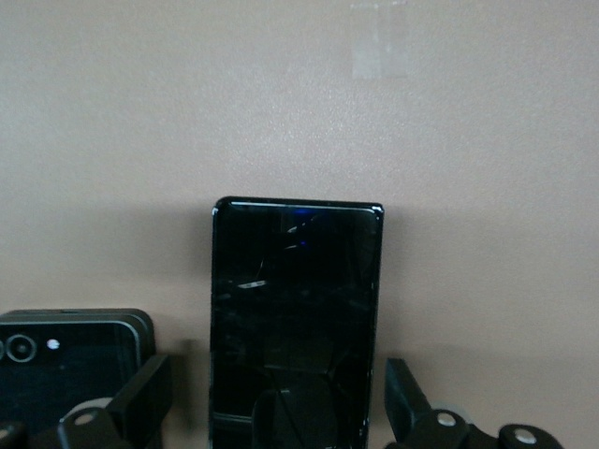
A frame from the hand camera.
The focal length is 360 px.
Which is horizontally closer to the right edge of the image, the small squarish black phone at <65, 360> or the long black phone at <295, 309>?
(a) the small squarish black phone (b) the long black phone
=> b
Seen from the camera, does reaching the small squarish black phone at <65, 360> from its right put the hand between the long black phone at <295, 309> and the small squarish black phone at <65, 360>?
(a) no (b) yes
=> b
